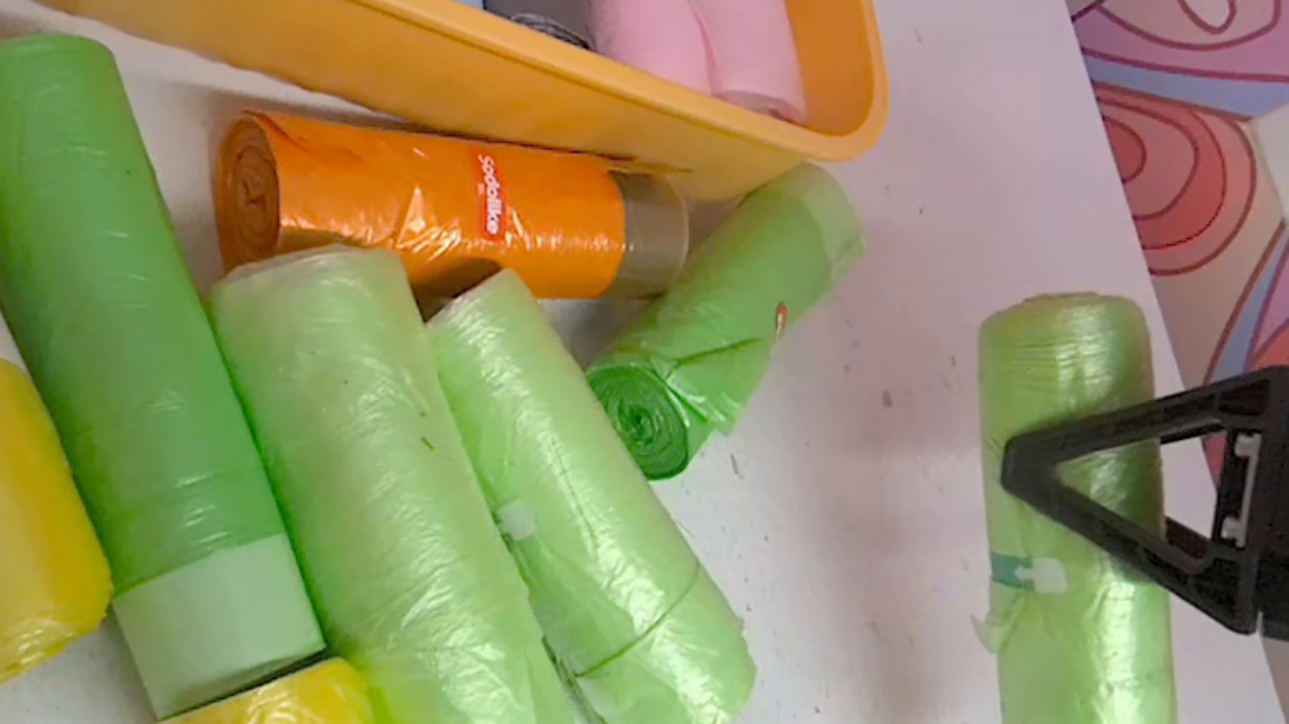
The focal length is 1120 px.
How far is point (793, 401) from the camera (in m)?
0.443
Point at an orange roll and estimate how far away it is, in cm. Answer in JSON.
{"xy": [467, 208], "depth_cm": 31.6}
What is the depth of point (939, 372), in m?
0.517
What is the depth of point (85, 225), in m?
0.249
